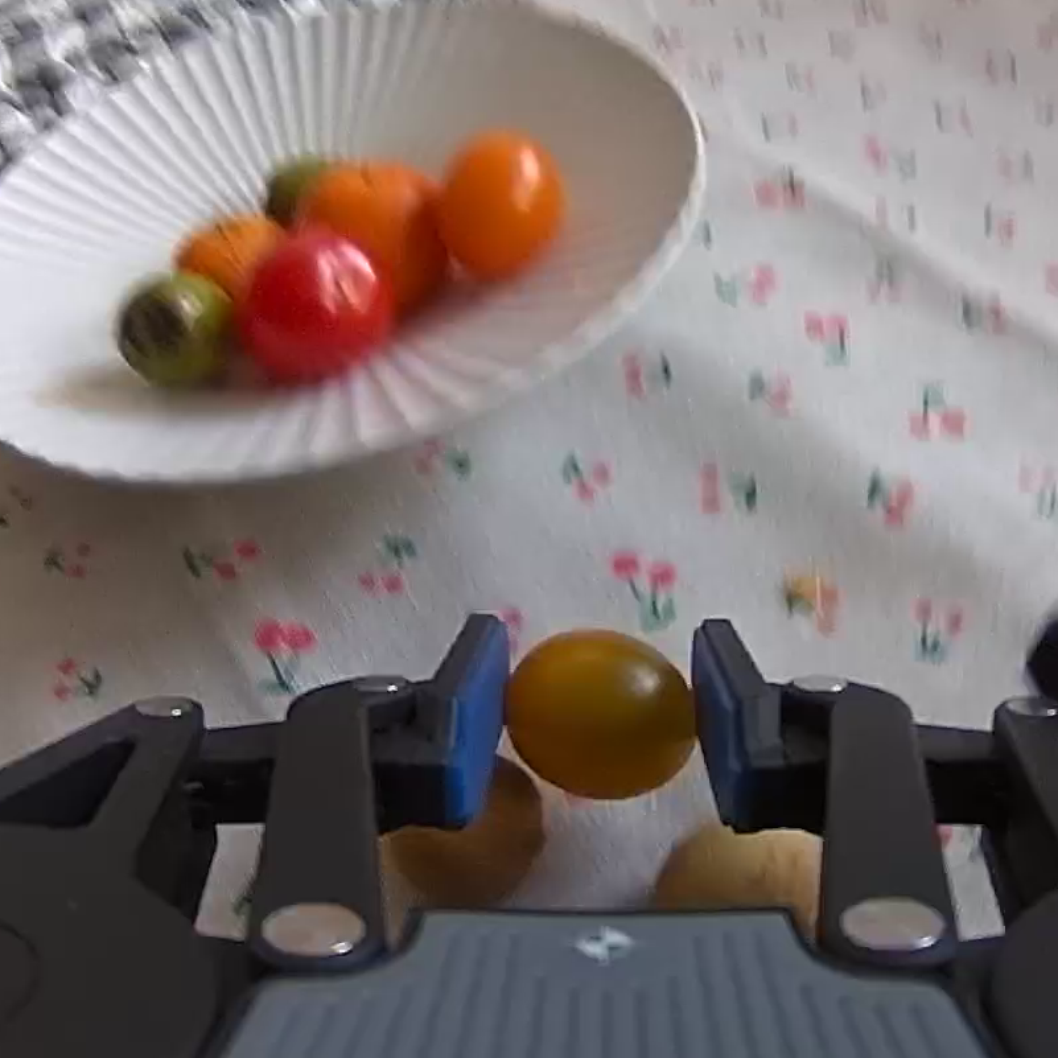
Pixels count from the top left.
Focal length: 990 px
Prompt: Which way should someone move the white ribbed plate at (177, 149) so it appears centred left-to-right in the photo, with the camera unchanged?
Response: Right

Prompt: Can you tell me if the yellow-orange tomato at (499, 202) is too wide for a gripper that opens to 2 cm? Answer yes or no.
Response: Yes

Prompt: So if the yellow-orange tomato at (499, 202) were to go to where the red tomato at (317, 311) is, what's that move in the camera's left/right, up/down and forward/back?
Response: 3.8 cm left, 2.8 cm down, 2.4 cm back

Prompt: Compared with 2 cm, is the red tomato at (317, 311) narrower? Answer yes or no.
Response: No

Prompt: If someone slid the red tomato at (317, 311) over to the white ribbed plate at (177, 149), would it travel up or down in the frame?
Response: Up

